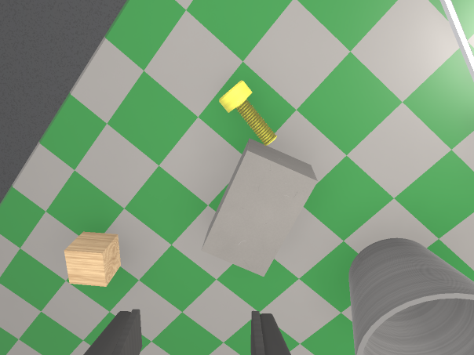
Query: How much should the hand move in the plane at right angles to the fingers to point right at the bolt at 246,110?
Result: Move 20 mm right and 61 mm up.
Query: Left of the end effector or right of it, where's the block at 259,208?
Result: Should be right.
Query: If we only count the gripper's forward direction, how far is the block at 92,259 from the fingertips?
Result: Approx. 128 mm.
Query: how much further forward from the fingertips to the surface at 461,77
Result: 122 mm more.
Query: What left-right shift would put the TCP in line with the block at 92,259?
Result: It comes to 85 mm left.
